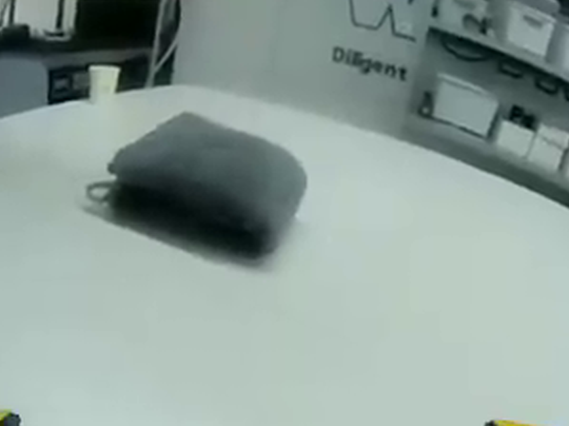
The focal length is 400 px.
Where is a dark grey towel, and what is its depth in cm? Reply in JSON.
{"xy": [206, 175], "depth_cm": 36.9}
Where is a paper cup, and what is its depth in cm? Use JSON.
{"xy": [105, 75], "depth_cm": 80.5}
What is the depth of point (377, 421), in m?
0.23
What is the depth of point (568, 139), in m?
1.76
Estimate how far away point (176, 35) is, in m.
2.58
